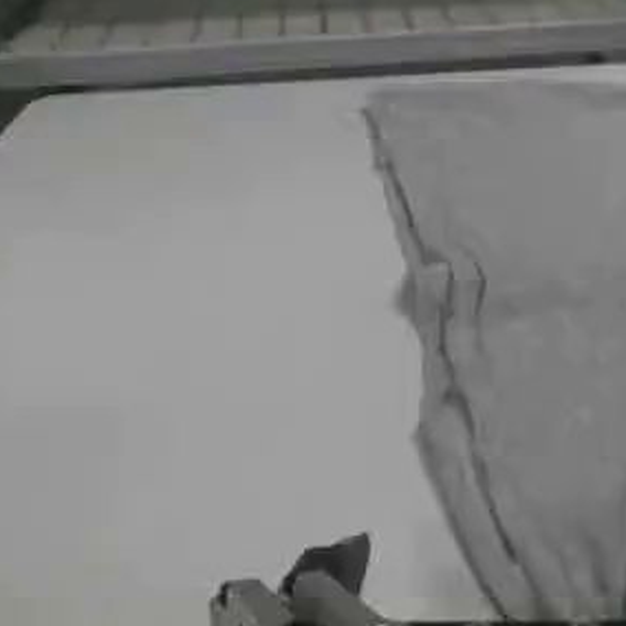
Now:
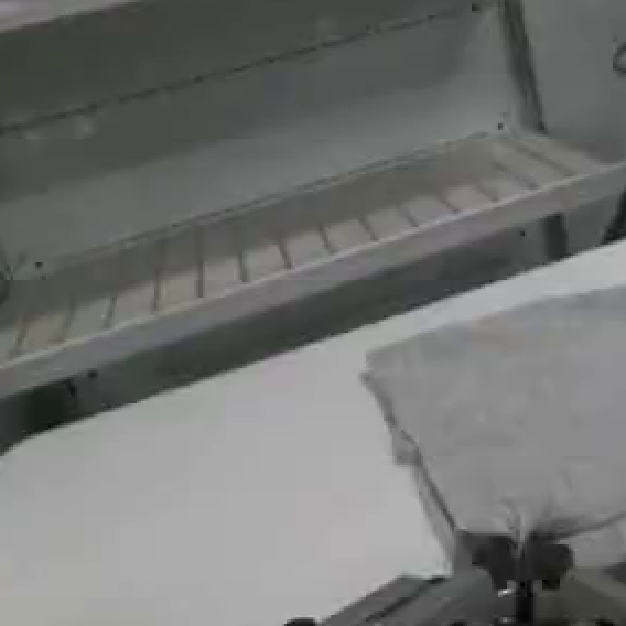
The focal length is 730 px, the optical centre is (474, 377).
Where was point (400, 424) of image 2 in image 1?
[383, 143]
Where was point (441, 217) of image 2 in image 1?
[478, 24]
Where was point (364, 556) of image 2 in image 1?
[324, 211]
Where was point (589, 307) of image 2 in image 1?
[571, 95]
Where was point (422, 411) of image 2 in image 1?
[402, 134]
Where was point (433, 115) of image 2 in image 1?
out of view
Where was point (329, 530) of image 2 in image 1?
[302, 192]
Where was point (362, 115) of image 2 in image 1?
out of view
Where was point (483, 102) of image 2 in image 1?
out of view
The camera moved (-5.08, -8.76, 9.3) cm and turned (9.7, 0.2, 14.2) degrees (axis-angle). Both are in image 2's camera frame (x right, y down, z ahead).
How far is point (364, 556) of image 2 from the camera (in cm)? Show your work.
Same point in image 1: (324, 211)
Lens distortion: small
Without the rotation = (324, 211) rotated by (-9.7, -0.2, -14.2) degrees = (304, 377)
Parallax in y = 377 - 556 = -179 px
Pixels from centre = 377 - 377 = 0 px
Depth = (focal length · move down - pixels from centre · move ahead) / parallax = (730 · (-8.76) - 0 · 9.3) / (-179) = (-6394.8 - 0) / (-179) = -6394.8 / (-179) = 35.7 cm
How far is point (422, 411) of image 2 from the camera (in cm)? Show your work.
Same point in image 1: (402, 134)
Lens distortion: small
Without the rotation = (402, 134) rotated by (-9.7, -0.2, -14.2) degrees = (362, 288)
Parallax in y = 288 - 411 = -123 px
Pixels from centre = 288 - 377 = -89 px
Depth = (focal length · move down - pixels from centre · move ahead) / parallax = (730 · (-8.76) - (-89) · 9.3) / (-123) = (-6394.8 - (-827.7)) / (-123) = -5567.1 / (-123) = 45.3 cm
